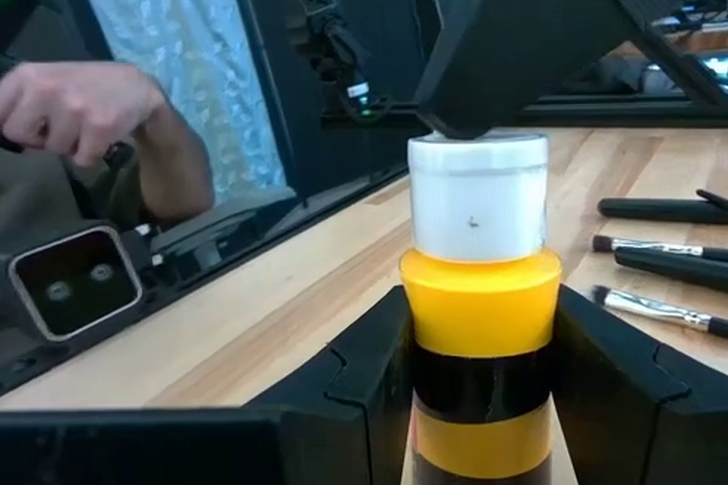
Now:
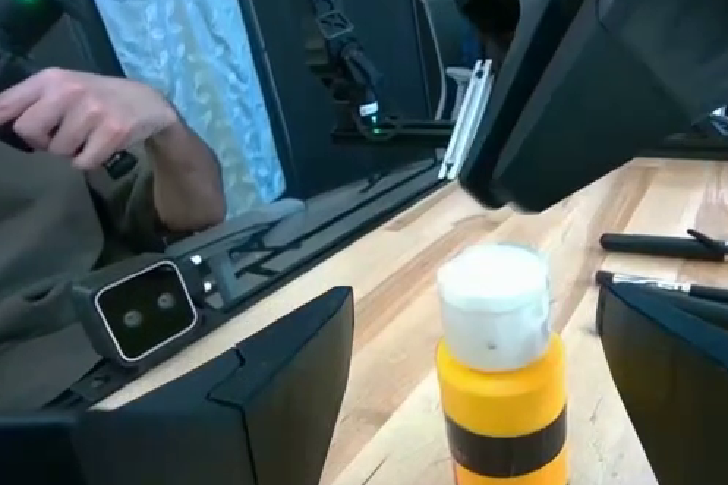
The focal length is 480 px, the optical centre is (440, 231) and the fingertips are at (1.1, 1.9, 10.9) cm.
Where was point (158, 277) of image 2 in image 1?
[93, 246]
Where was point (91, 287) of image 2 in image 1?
[7, 253]
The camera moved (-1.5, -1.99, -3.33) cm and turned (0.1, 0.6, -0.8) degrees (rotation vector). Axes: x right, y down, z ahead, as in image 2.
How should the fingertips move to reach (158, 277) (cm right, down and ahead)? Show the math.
In image 1: (93, 246)
Lens distortion: small
Corrected for the turn = (93, 246) rotated by (-0.1, -0.6, 0.8) degrees = (85, 242)
Shift in x = 85 - 158 = -73 px
Pixels from centre = 85 - 440 = -355 px
Depth = (focal length * move right - pixels from centre * move ahead) / shift = (480 * (-1.5) - (-355) * (-3.33)) / (-73) = (-720 - 1182.15) / (-73) = -1902.15 / (-73) = 26.1 cm
Right of the camera = (x - centre x) * depth / focal length = (158 - 440) * 26.1 / 480 = -15.3 cm
Down from the camera = (y - centre y) * depth / focal length = (277 - 231) * 26.1 / 480 = 2.5 cm
Offset = (right, down, depth) - fingertips = (-15.3, 2.5, 26.1) - (1.1, 1.9, 10.9) = (-16.4, 0.6, 15.2) cm
If I closed now, would that point be between the fingertips? no
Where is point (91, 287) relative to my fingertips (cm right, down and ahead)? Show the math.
In image 1: (7, 253)
Lens distortion: small
Corrected for the turn = (7, 253) rotated by (-0.1, -0.6, 0.8) degrees = (-3, 248)
Shift in x = -3 - 91 = -94 px
Pixels from centre = -3 - 440 = -443 px
Depth = (focal length * move right - pixels from centre * move ahead) / shift = (480 * (-1.5) - (-443) * (-3.33)) / (-94) = (-720 - 1475.19) / (-94) = -2195.19 / (-94) = 23.4 cm
Right of the camera ~ -17.2 cm
Down from the camera ~ 2.8 cm
Offset = (right, down, depth) - fingertips = (-17.2, 2.8, 23.4) - (1.1, 1.9, 10.9) = (-18.3, 0.9, 12.5) cm
If I closed now, would that point be between the fingertips? no
